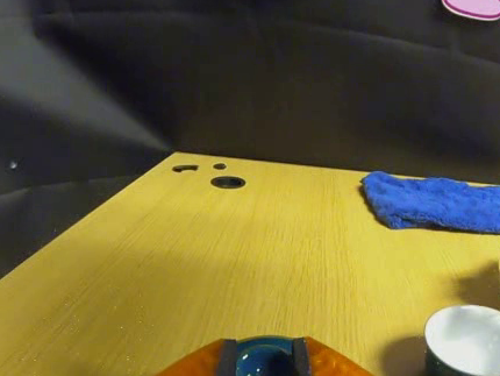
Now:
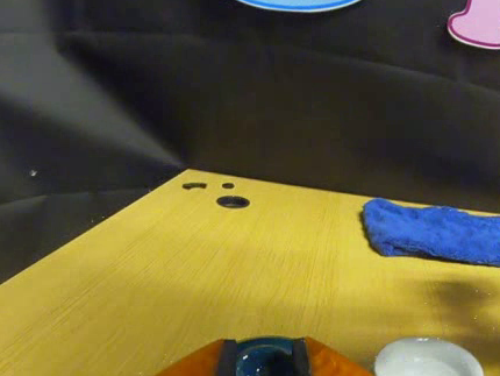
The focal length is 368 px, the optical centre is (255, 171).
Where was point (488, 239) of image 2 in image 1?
[492, 208]
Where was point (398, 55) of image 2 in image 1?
[391, 28]
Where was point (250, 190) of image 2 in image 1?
[243, 170]
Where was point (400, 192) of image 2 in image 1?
[397, 166]
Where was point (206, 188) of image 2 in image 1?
[197, 169]
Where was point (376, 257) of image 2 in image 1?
[385, 231]
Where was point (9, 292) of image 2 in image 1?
[2, 293]
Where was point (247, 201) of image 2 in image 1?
[242, 181]
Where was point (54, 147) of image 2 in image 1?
[34, 136]
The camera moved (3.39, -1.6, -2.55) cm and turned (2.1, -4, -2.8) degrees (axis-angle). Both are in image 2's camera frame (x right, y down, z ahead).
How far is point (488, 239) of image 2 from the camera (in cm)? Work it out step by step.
In image 1: (492, 208)
Lens distortion: too large to triangulate
Estimated depth: about 47.3 cm
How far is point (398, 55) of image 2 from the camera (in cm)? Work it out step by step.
In image 1: (391, 28)
Lens distortion: too large to triangulate
Estimated depth: about 53.3 cm
